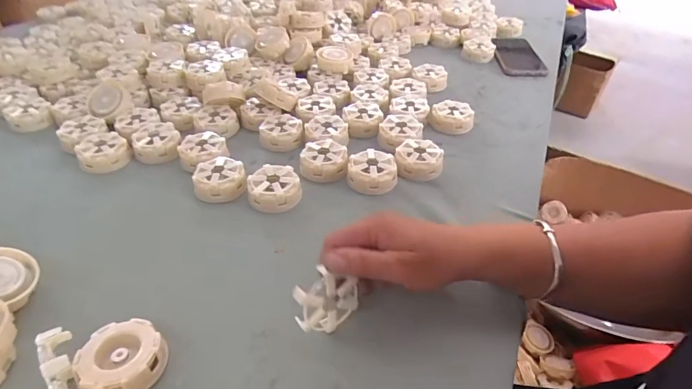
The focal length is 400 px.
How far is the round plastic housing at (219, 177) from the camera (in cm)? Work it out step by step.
Edges: (191, 179), (246, 179)
True size across the view ≈ 6.7 cm
Size in the image = 246 − 191 = 55 px
Distance from the camera = focal length × true size / size in the image = 400 × 6.7 / 55 = 48.7 cm
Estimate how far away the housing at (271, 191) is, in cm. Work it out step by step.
Edges: (247, 189), (302, 189)
True size across the view ≈ 6.6 cm
Size in the image = 302 − 247 = 55 px
Distance from the camera = focal length × true size / size in the image = 400 × 6.6 / 55 = 48.0 cm
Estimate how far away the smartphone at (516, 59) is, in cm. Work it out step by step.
Edges: (492, 40), (547, 74)
True size across the view ≈ 12.8 cm
Size in the image = √((547 − 492)² + (74 − 40)²) = 65 px
Distance from the camera = focal length × true size / size in the image = 400 × 12.8 / 65 = 78.8 cm
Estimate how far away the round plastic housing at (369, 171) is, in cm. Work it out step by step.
Edges: (347, 171), (397, 171)
True size across the view ≈ 6.4 cm
Size in the image = 397 − 347 = 50 px
Distance from the camera = focal length × true size / size in the image = 400 × 6.4 / 50 = 51.2 cm
